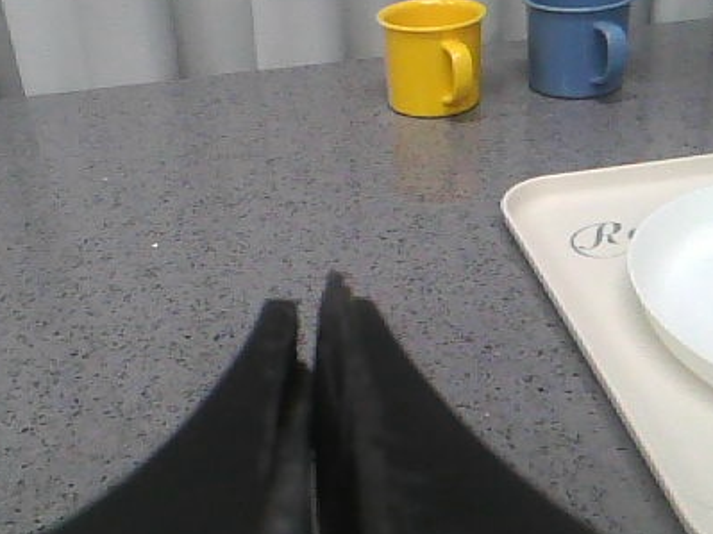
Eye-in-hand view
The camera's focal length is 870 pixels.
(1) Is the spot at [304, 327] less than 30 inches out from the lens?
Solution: Yes.
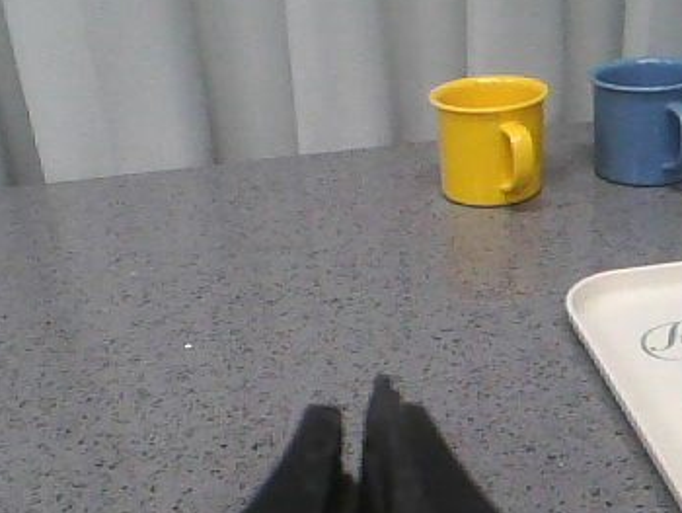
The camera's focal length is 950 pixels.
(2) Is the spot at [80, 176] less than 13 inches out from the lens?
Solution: No.
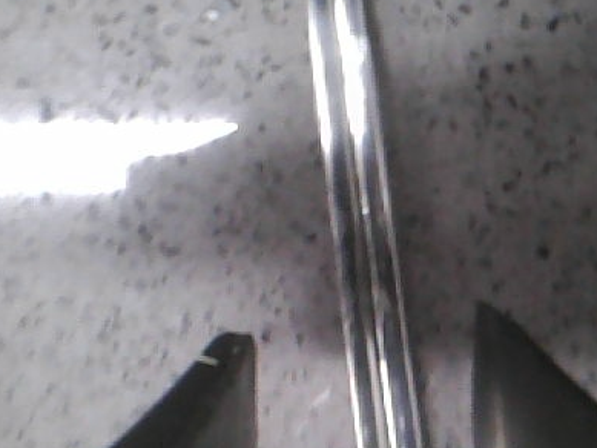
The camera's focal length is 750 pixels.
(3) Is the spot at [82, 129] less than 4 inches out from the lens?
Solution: No.
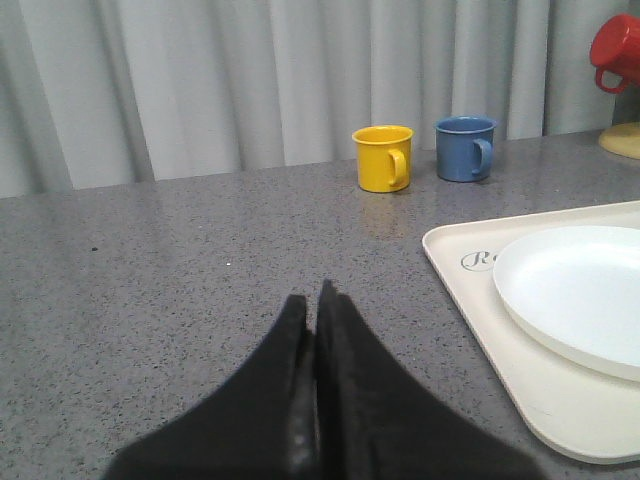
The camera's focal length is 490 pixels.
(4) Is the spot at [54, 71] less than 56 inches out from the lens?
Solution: Yes.
